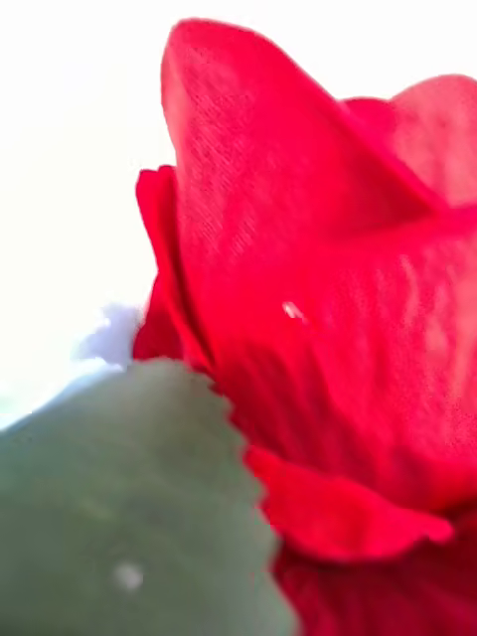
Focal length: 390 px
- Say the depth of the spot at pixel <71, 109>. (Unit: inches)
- 3.5 in
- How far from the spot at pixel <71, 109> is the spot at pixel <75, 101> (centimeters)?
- 0.2 cm
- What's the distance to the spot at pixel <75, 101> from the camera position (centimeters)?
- 8.8 cm
